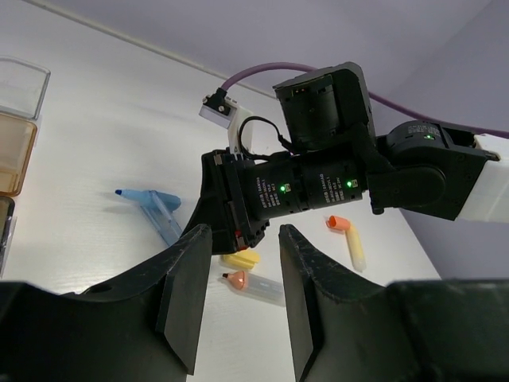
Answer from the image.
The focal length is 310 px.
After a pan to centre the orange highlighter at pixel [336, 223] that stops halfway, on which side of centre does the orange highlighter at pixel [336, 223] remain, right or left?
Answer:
Right.
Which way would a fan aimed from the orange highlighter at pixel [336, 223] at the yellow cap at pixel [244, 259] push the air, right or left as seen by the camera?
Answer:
Left.
